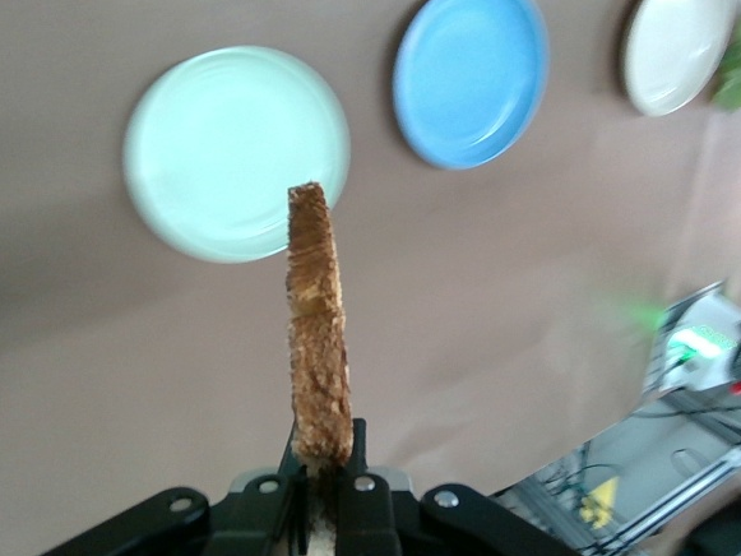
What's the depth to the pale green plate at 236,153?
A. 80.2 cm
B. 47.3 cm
B.
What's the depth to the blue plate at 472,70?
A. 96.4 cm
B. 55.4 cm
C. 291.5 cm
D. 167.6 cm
B.
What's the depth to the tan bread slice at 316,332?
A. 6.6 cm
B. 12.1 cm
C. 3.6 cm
B.
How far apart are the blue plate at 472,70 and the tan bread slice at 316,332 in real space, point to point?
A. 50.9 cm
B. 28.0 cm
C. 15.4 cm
A.
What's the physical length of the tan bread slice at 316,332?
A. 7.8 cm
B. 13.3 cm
A.
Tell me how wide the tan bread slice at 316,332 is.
1.4 cm
